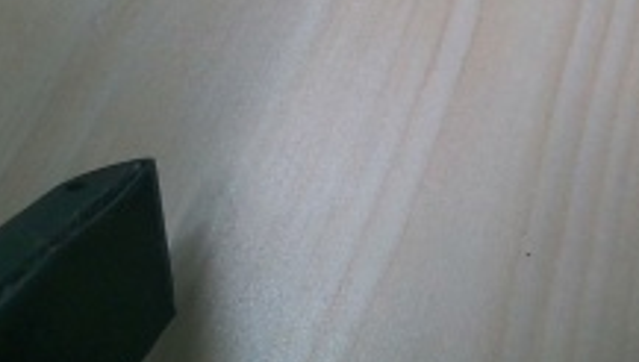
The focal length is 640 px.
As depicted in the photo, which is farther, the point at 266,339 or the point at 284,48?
the point at 284,48

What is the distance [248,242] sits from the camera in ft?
0.346

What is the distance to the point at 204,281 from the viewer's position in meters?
0.104

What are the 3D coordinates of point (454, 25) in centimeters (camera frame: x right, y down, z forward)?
(2.6, -3.0, 11.8)

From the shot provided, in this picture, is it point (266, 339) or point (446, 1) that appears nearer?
point (266, 339)

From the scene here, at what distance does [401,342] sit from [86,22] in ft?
0.276

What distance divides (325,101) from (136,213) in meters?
0.044

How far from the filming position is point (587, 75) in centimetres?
11.0

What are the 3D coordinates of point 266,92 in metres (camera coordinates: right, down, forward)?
(-0.009, -0.016, 0.116)

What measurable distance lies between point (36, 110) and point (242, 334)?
56 millimetres

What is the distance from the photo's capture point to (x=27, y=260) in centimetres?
6.6

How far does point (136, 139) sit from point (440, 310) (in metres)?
0.059

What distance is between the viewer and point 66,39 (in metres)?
0.126

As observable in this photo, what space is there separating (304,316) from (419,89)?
0.144 feet

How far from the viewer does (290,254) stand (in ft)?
0.341

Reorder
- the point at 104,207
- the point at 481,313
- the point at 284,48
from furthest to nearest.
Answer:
the point at 284,48 > the point at 481,313 > the point at 104,207

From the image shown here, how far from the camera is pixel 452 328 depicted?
96mm

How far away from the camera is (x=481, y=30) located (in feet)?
0.383

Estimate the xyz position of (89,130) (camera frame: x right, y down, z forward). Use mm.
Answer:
(-39, -9, 117)

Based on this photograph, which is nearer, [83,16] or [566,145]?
[566,145]

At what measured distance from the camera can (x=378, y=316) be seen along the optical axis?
98mm

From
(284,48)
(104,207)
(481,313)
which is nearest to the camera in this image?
(104,207)
